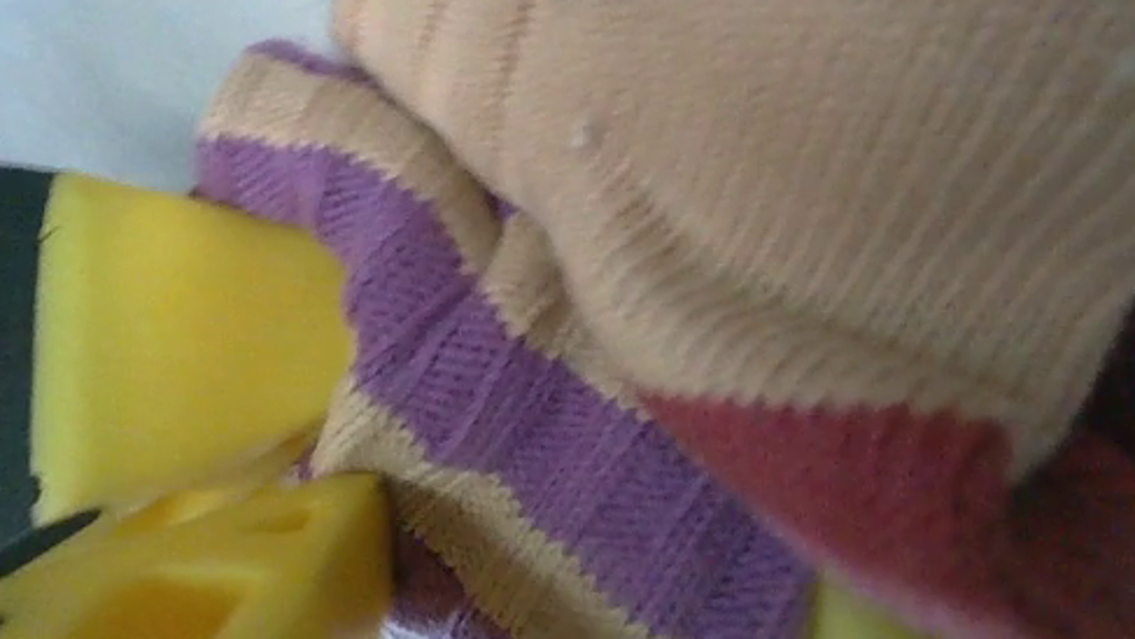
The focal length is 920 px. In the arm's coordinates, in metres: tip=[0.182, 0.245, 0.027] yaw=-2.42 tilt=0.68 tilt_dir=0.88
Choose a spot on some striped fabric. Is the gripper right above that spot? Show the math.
Striped fabric: at (588, 448)
Going straight down, the gripper lands at: (572, 518)
Offset right in the picture ≈ 0.002 m
Offset up in the picture ≈ 0.013 m
Picture right, in the arm's axes = (cos(yaw), sin(yaw)) = (cos(-2.42), sin(-2.42)) = (-0.751, -0.661)
Picture up, in the arm's axes = (-sin(yaw), cos(yaw)) = (0.661, -0.751)
Move = offset right * picture right + offset up * picture up = 0.002 * (-0.751, -0.661) + 0.013 * (0.661, -0.751) = (0.007, -0.011) m
New position = tip + move = (0.182, 0.245) + (0.007, -0.011) = (0.189, 0.234) m
Distance to move = sqrt(0.007^2 + (-0.011)^2) = 0.013 m
Lined up (within 0.02 m)? 0.013 < 0.02, so yes
